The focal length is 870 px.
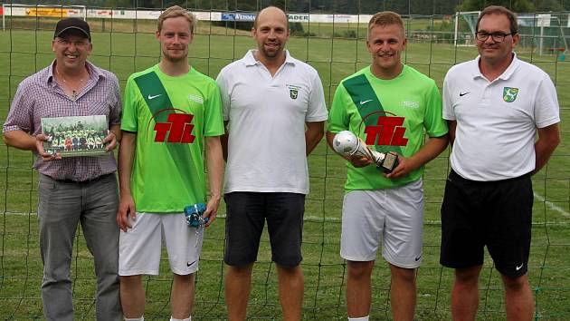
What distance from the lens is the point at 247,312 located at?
251 inches

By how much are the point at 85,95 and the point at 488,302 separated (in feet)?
11.6

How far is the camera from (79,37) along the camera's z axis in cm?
497

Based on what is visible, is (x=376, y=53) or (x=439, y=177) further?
(x=439, y=177)

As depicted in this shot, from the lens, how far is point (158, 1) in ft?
25.6

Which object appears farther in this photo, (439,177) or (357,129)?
(439,177)

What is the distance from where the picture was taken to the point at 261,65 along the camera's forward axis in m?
5.17

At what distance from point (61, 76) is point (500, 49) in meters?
2.56

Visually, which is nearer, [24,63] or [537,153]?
[537,153]

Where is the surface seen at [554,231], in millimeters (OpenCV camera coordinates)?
(2901, 766, 9328)

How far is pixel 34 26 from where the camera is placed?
8.64 m

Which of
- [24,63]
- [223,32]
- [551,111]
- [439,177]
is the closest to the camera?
[551,111]

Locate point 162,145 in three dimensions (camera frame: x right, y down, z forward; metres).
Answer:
(-0.71, -0.09, 5.03)

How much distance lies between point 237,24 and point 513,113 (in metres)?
3.84

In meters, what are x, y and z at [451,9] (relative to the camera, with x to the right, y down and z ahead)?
(1.52, -1.37, 7.86)

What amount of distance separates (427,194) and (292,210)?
6.45 metres

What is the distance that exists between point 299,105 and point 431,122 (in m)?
0.83

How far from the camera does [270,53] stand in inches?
201

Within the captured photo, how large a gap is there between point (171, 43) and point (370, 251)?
1.76 m

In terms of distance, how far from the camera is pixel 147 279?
23.2 feet

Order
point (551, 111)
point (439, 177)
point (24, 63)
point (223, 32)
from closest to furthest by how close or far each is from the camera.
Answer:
1. point (551, 111)
2. point (223, 32)
3. point (439, 177)
4. point (24, 63)

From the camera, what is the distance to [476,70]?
5137 millimetres

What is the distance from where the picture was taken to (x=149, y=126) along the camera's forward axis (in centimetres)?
502
